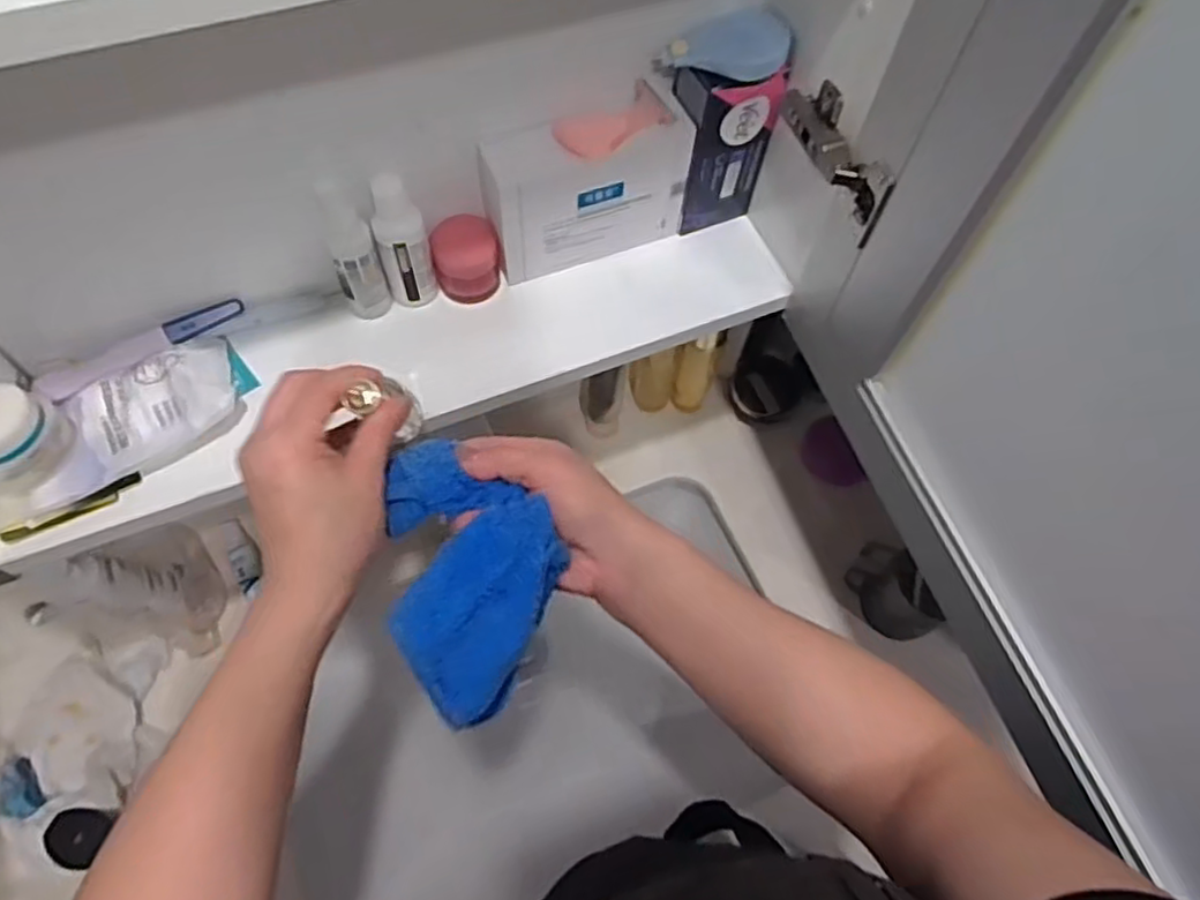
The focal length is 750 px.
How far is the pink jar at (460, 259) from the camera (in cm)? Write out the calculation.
Opposite edges: (464, 213), (464, 304)
Physical size ≈ 6.5 cm
Size in the image = 304 - 213 = 91 px
Depth = focal length * physical size / size in the image = 750 * 6.5 / 91 = 53.6 cm
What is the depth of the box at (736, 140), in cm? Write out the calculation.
Opposite edges: (691, 68), (691, 233)
Physical size ≈ 11.9 cm
Size in the image = 233 - 68 = 165 px
Depth = focal length * physical size / size in the image = 750 * 11.9 / 165 = 54.1 cm
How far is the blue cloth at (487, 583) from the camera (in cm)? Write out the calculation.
Opposite edges: (452, 440), (465, 728)
Physical size ≈ 14.3 cm
Size in the image = sqrt((465 - 452)^2 + (728 - 440)^2) = 288 px
Depth = focal length * physical size / size in the image = 750 * 14.3 / 288 = 37.2 cm
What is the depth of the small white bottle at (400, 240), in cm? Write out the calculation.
Opposite edges: (381, 172), (422, 306)
Physical size ≈ 9.4 cm
Size in the image = sqrt((422 - 381)^2 + (306 - 172)^2) = 140 px
Depth = focal length * physical size / size in the image = 750 * 9.4 / 140 = 50.4 cm
